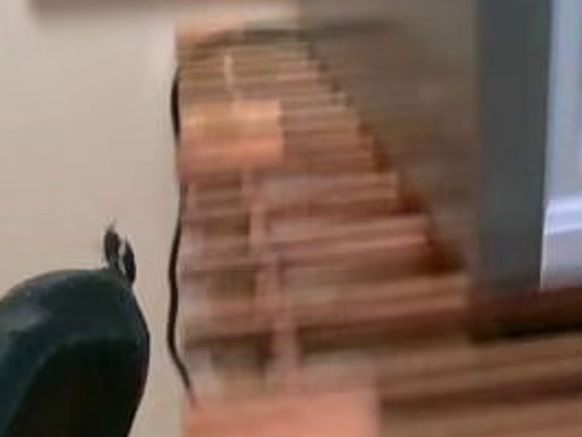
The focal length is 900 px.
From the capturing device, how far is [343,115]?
0.471 m

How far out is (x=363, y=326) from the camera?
0.293m

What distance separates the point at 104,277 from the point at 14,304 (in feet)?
0.041

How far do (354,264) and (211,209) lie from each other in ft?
0.242

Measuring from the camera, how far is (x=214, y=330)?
288 millimetres

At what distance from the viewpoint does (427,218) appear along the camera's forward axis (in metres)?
0.334

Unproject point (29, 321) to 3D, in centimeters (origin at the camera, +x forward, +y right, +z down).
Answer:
(7.9, -2.3, 0.9)

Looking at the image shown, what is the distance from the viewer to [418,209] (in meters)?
0.347

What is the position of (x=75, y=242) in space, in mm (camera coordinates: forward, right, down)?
(723, -170, 20)

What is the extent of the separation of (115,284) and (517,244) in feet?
0.683

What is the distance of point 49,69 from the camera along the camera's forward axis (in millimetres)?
666

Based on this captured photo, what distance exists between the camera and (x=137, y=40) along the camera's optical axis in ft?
2.183

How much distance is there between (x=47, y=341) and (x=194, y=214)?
30.0cm

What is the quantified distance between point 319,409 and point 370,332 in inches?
2.30

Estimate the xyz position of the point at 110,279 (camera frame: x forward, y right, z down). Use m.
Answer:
(0.095, -0.019, 0.007)

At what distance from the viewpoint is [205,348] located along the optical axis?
290mm

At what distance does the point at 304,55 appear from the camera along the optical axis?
59.9 centimetres
